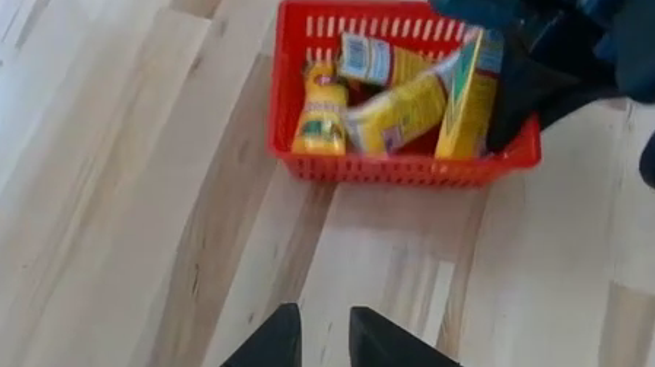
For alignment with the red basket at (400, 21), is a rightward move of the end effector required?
Yes
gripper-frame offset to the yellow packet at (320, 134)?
0.5in to the right / 0.9in up / 7.5in forward
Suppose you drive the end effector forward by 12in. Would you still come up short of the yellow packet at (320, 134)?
No
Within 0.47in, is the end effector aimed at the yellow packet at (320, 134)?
No
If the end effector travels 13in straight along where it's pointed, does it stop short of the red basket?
No
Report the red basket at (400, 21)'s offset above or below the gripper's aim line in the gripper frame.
3.5in up
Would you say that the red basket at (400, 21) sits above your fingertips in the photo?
Yes
